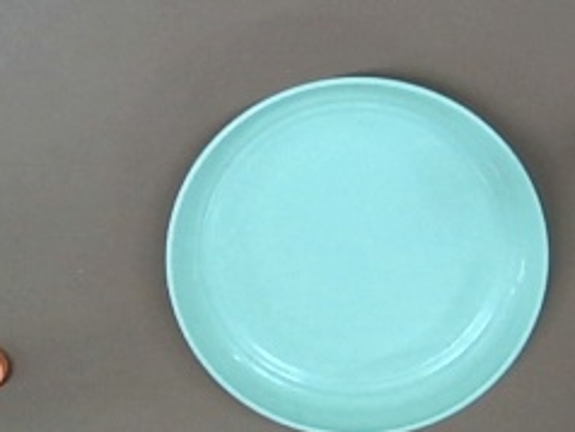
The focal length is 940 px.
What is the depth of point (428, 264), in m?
0.51
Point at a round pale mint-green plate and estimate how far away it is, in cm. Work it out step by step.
Location: (358, 240)
Endpoints: (167, 258), (547, 258)
Apparent span = 547 − 167 = 380 px
Actual span ≈ 19.7 cm
Distance = focal length × actual span ÷ apparent span = 940 × 19.7 ÷ 380 = 48.7 cm
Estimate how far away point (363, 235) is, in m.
0.50
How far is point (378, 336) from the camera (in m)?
0.52
